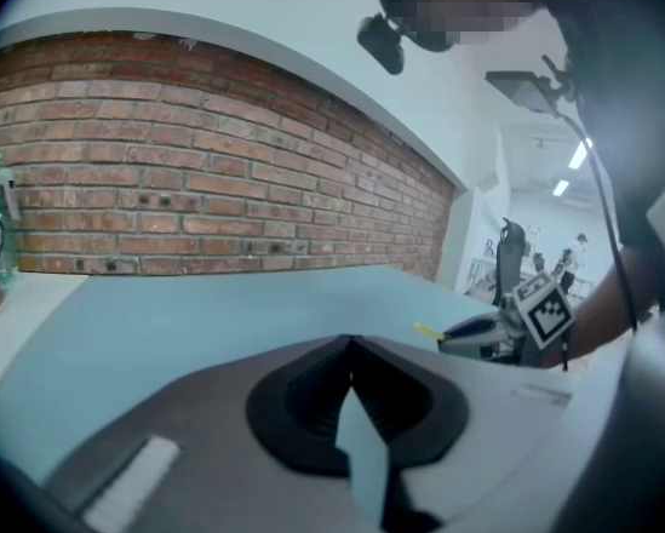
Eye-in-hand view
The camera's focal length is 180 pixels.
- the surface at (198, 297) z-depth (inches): 15.0
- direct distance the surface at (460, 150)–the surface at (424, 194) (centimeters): 43.8
